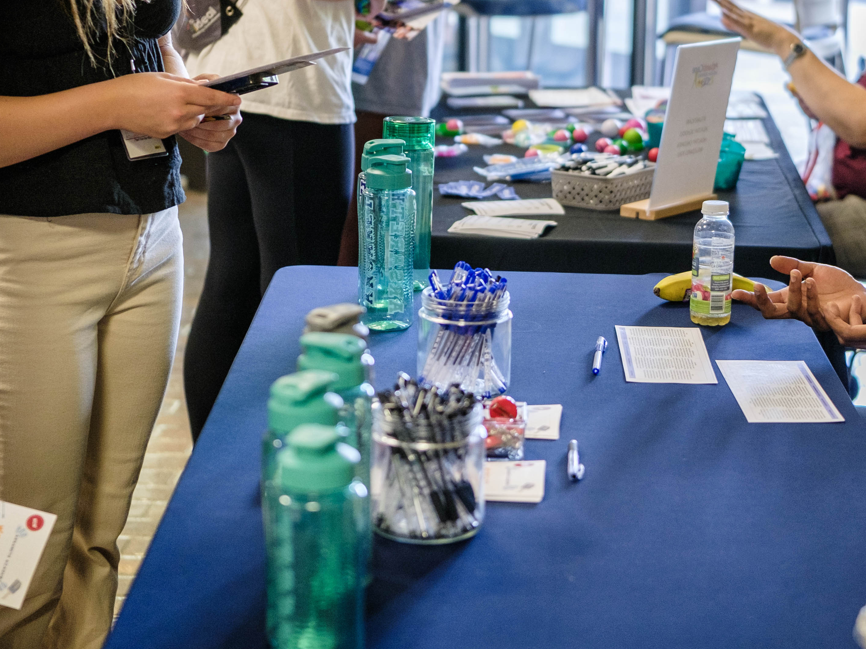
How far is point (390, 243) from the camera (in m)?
2.096
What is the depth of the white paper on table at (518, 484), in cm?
159.5
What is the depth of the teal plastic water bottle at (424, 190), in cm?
230.9
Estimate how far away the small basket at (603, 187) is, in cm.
279.9
